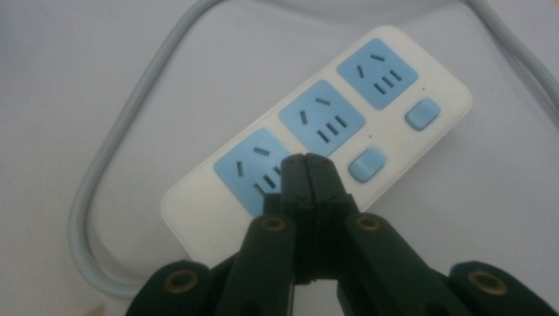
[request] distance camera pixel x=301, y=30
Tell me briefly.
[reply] From the lens, pixel x=301, y=30 is about 20.1 cm away.
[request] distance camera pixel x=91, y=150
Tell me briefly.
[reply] From the lens, pixel x=91, y=150 is about 17.5 cm away.
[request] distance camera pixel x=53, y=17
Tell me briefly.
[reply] From the lens, pixel x=53, y=17 is about 20.2 cm away.
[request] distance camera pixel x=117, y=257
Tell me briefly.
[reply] From the lens, pixel x=117, y=257 is about 15.8 cm away.
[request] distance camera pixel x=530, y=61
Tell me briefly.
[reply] From the lens, pixel x=530, y=61 is about 18.8 cm away.
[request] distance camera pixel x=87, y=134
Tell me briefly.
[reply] From the lens, pixel x=87, y=134 is about 17.8 cm away.
